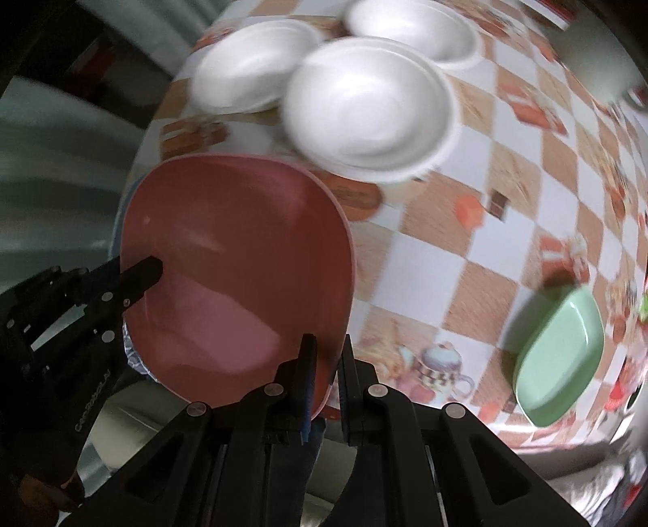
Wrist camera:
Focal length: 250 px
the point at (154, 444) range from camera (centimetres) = 4
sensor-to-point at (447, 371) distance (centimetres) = 22
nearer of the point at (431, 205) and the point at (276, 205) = point at (276, 205)
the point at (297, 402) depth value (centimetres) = 7
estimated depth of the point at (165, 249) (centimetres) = 15
